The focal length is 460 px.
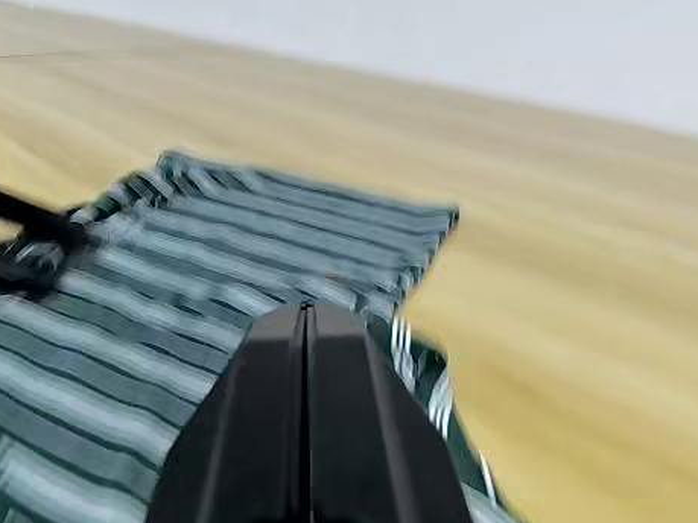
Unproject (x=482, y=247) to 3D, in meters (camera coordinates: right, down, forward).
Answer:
(0.098, -0.011, 0.345)

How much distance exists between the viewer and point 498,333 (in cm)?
26.9

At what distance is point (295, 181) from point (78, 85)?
407 mm

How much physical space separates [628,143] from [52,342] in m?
0.61

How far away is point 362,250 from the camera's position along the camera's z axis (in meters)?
0.33

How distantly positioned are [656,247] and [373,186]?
22.5 centimetres

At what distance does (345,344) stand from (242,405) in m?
0.02

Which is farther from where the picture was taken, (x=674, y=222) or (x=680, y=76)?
(x=680, y=76)

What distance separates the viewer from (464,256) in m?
0.33

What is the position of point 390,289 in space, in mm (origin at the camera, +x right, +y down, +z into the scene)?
(26, 18, 293)

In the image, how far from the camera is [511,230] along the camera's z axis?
0.37 metres

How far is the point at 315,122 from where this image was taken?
1.812ft

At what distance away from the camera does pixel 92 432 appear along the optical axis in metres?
0.19

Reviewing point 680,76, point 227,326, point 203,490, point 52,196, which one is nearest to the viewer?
point 203,490

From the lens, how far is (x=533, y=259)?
0.34m

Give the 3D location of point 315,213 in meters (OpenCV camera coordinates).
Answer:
(-0.027, -0.038, 0.368)

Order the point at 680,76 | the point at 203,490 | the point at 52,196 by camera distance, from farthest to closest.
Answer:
the point at 680,76 → the point at 52,196 → the point at 203,490

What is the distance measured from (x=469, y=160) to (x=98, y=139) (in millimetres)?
383

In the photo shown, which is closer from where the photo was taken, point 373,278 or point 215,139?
point 373,278

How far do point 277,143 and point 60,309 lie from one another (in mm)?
292

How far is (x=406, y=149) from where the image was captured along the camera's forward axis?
19.72 inches

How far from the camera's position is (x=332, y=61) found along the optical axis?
0.82m

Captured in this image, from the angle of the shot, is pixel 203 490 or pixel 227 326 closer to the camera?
pixel 203 490
